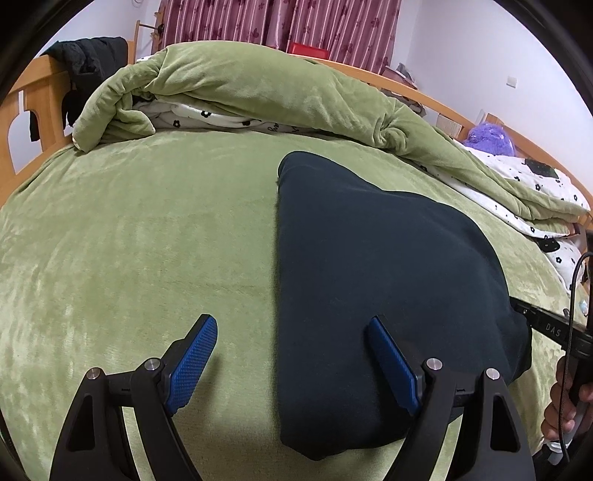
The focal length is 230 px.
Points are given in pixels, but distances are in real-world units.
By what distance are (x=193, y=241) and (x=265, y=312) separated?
11.0 cm

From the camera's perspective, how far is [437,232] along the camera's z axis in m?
0.184

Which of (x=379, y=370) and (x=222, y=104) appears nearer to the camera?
(x=379, y=370)

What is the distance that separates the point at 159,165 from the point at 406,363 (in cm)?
43.6

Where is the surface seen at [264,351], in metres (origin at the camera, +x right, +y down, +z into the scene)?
(-0.021, 0.069, 0.156)

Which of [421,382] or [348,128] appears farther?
[348,128]

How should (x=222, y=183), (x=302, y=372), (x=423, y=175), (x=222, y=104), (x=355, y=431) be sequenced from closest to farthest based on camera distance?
(x=355, y=431) → (x=302, y=372) → (x=222, y=183) → (x=222, y=104) → (x=423, y=175)

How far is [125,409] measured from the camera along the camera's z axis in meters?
0.099

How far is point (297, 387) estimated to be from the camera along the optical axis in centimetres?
10.8

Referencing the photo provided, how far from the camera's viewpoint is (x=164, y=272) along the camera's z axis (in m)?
0.189

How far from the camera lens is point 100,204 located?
0.241 meters

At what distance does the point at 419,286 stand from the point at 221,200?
249 millimetres

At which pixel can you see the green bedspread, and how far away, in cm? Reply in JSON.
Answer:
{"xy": [129, 240], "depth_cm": 20.8}

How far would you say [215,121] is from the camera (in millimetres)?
468

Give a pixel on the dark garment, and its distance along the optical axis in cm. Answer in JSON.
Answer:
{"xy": [370, 277], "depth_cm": 14.6}

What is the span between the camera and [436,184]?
1.604 ft

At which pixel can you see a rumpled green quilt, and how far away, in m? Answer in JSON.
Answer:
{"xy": [241, 92], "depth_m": 0.410}

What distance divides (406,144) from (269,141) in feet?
1.262

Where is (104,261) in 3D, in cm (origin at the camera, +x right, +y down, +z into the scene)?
(-20.0, 0.4, 18.1)

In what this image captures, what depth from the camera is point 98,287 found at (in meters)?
0.159
